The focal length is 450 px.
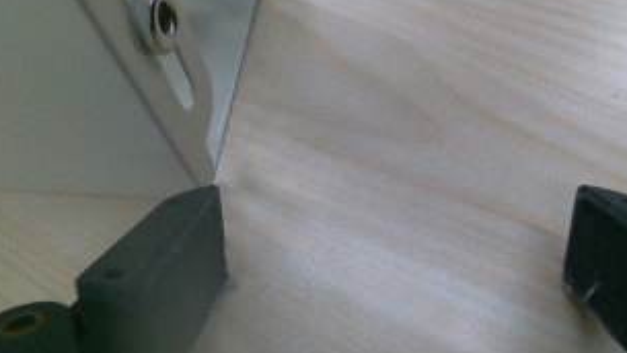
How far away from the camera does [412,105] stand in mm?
125

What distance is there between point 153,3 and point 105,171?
1.75 inches

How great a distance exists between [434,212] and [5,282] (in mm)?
103

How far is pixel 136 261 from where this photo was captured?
0.06 metres

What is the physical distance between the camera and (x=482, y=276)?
0.326 ft

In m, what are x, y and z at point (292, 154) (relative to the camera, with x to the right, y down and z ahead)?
(-0.005, -0.006, 0.120)

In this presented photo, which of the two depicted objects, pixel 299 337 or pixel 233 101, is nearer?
pixel 299 337

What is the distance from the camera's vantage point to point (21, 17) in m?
0.07

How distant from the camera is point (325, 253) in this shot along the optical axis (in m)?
0.11

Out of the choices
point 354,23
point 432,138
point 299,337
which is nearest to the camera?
point 299,337

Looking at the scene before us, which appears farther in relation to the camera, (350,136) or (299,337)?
(350,136)

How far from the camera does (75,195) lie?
12.0cm

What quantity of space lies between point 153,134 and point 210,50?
5.8 centimetres

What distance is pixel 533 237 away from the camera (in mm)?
103

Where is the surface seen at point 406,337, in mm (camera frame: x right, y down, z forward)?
(20, 35, 94)

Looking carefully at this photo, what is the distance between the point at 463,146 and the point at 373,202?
30mm

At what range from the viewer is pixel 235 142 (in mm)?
124

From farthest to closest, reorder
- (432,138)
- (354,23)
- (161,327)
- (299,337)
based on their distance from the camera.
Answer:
(354,23) > (432,138) > (299,337) > (161,327)

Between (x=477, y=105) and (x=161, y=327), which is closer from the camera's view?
(x=161, y=327)

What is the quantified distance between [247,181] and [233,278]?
2.5cm

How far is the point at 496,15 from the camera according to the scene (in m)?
0.14

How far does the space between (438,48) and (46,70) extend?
0.337ft

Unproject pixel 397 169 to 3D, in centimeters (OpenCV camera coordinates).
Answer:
(2.2, -0.2, 11.5)
